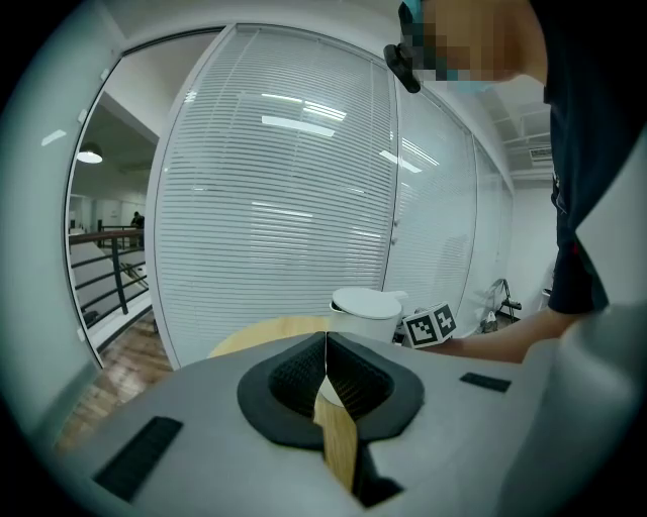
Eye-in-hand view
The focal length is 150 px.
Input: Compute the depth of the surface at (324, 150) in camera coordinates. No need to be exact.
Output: Roughly 60 centimetres from the viewpoint.
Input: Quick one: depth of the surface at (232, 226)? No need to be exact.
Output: That's 55 centimetres.
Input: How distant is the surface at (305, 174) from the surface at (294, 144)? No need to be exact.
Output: They're about 14 centimetres apart.
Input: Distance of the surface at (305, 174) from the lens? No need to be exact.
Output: The surface at (305, 174) sits about 60 centimetres away.
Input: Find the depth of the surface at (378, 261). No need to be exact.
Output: I'd say 79 centimetres.
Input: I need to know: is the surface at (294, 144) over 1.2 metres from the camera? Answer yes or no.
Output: no
